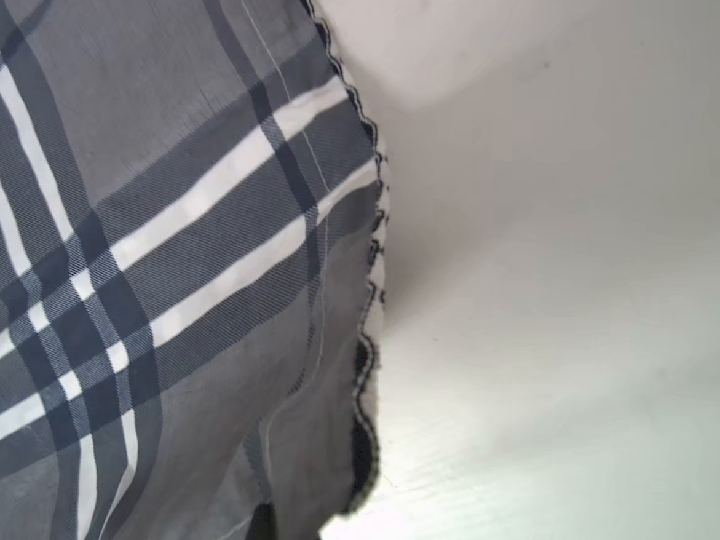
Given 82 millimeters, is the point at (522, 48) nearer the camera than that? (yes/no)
no
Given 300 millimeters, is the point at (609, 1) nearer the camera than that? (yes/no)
yes
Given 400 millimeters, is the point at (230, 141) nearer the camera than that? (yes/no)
yes
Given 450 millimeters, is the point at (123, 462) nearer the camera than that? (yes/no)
yes
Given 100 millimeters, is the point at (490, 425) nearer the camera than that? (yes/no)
no
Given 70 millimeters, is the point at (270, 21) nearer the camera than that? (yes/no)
no
